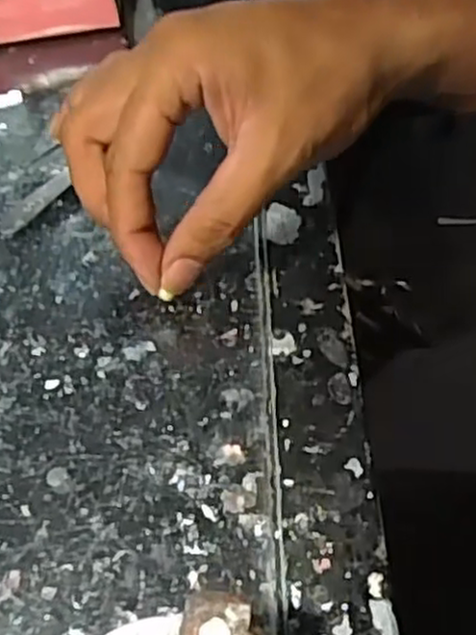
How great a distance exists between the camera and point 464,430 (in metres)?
1.170

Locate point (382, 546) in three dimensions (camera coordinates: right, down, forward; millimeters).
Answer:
(44, 70, 221)

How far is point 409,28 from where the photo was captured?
26.5cm

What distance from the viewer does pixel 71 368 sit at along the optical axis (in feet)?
0.914

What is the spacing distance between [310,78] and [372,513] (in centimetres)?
14.8

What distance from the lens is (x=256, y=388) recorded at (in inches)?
10.45

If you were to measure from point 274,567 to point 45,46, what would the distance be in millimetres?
354

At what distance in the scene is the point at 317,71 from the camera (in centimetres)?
25.2

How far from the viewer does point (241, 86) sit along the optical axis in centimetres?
24.9

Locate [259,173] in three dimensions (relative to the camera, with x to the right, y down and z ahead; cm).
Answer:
(0.8, -5.1, 25.5)

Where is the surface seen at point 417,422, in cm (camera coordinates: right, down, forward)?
(29.8, 17.3, 119.0)

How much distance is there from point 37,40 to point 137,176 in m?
0.245

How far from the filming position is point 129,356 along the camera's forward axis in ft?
0.923

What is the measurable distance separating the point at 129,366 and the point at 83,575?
3.17 inches

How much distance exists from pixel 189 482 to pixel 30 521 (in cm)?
5.3

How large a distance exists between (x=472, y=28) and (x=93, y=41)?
259mm

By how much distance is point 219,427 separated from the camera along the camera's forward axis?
0.255 m

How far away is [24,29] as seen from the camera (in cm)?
44.6
